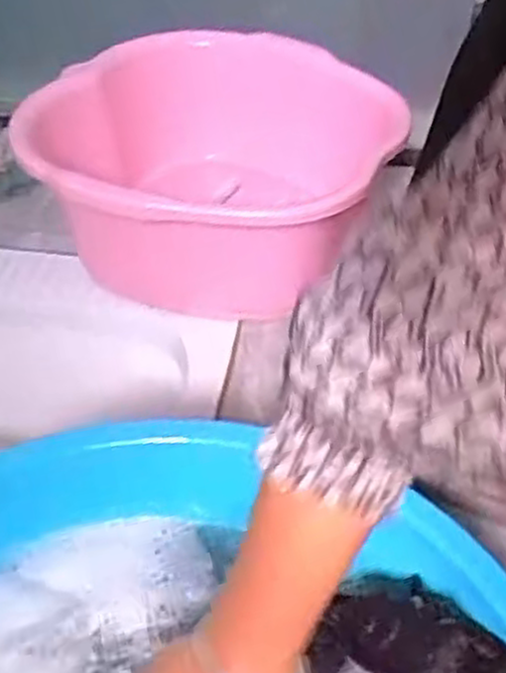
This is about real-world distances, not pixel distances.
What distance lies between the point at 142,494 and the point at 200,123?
581 millimetres

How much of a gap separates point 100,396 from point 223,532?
42.2cm

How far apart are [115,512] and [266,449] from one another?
231 millimetres

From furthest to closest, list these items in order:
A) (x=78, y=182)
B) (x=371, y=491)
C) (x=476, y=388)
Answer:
(x=78, y=182) → (x=371, y=491) → (x=476, y=388)

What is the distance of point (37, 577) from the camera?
1.804 ft

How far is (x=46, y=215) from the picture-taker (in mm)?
1008

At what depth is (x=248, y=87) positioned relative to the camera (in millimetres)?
985

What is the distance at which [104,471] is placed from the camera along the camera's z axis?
569 millimetres

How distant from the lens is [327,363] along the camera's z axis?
0.34 metres

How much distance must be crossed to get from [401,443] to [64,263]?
2.346ft

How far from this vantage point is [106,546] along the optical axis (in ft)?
1.86

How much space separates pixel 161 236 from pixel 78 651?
39.7 centimetres

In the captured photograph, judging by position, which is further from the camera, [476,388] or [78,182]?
[78,182]

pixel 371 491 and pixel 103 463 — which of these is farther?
pixel 103 463

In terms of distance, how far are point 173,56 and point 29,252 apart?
296 mm

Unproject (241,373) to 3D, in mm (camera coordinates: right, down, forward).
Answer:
(-11, 37, 805)

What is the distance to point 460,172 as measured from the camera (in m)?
0.29

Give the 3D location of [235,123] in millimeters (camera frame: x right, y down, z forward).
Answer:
(-21, -275, 1014)

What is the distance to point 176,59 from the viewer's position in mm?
968

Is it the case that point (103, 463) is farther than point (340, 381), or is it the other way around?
point (103, 463)

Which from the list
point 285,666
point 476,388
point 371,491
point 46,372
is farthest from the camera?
point 46,372

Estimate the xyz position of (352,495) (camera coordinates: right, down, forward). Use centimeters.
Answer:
(4.6, 7.2, 35.6)

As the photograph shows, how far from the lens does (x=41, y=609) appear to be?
1.742 feet
